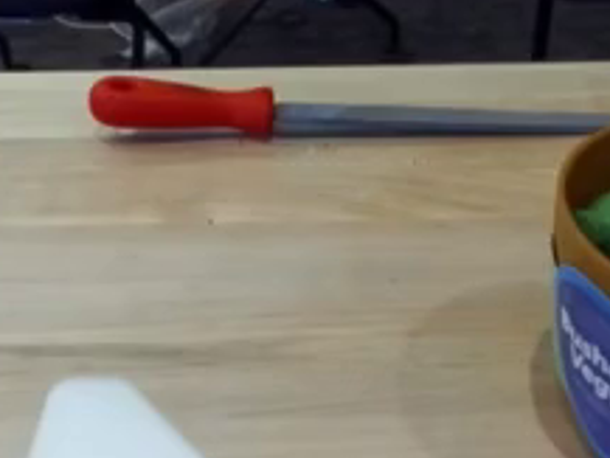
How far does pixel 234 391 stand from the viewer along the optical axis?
420 mm

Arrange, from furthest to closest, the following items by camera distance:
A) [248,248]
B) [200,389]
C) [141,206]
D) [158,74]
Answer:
1. [158,74]
2. [141,206]
3. [248,248]
4. [200,389]

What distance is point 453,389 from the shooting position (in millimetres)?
418

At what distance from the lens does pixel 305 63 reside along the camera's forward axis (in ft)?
8.692

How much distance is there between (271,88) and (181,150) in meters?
0.088

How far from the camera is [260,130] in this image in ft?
1.917

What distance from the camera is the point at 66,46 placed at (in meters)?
2.678

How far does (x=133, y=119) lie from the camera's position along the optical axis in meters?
0.584

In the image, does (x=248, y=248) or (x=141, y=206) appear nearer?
(x=248, y=248)

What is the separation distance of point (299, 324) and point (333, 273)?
1.60 inches

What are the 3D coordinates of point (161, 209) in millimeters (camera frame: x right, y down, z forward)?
(-75, -10, 536)

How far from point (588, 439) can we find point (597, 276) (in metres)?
0.077

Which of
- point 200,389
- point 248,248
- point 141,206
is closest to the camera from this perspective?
point 200,389

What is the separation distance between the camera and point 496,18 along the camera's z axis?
289.3cm

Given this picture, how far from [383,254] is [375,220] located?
0.029 m

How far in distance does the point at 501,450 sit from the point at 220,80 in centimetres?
34.1

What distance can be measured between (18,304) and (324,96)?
245 millimetres

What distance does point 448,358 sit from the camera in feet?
1.426

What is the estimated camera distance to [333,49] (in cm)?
270.5

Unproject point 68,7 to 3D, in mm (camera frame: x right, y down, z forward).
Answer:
(-453, -426, 1982)

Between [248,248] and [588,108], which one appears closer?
[248,248]

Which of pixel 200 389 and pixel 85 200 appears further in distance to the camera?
pixel 85 200

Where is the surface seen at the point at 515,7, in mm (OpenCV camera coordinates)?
(605, -635, 2947)
